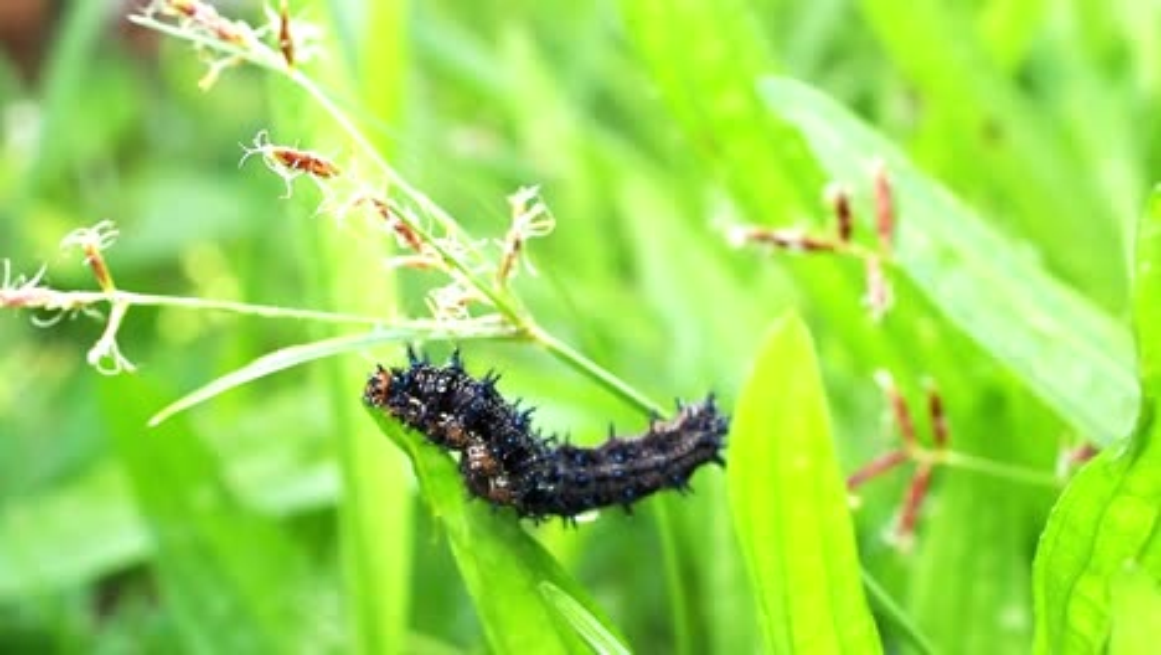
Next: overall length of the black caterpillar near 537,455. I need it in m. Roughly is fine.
0.04 m
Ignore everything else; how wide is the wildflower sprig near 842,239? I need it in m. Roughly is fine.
0.02 m
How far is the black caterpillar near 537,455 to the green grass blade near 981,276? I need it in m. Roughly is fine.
0.09 m
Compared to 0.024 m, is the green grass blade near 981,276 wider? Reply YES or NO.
NO
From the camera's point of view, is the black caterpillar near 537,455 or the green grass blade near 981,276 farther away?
The green grass blade
